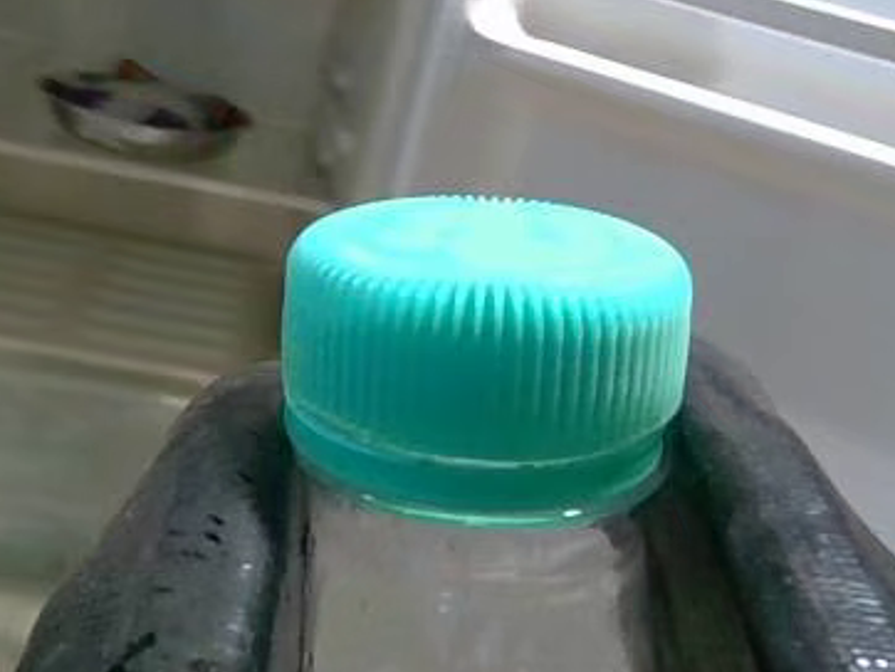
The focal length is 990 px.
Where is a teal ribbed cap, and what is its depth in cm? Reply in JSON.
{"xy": [488, 337], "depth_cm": 6.5}
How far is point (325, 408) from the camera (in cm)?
7.2
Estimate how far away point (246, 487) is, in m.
0.069
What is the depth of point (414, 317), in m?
0.066
